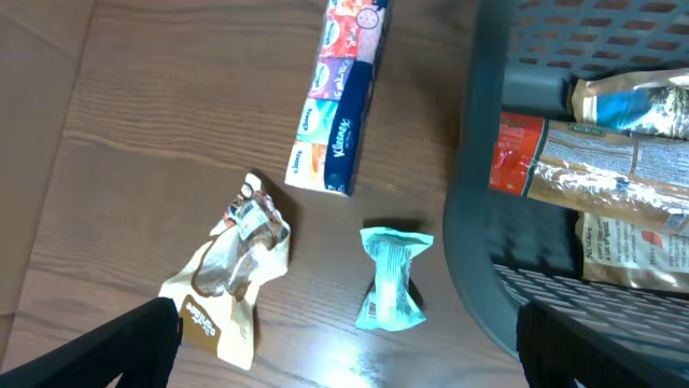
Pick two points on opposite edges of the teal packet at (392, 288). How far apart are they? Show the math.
True span: about 11.1 cm
Edges: (390, 330), (397, 231)
Apparent span = sqrt((397 - 390)^2 + (330 - 231)^2) = 99 px
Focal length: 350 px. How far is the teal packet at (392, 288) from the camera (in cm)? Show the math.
Depth = focal length * true span / apparent span = 350 * 11.1 / 99 = 39.2 cm
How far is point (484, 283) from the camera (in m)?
0.16
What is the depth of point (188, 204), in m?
0.48
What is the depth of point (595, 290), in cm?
30.6
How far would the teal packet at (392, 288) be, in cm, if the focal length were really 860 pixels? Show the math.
Depth = focal length * true span / apparent span = 860 * 11.1 / 99 = 96.4 cm
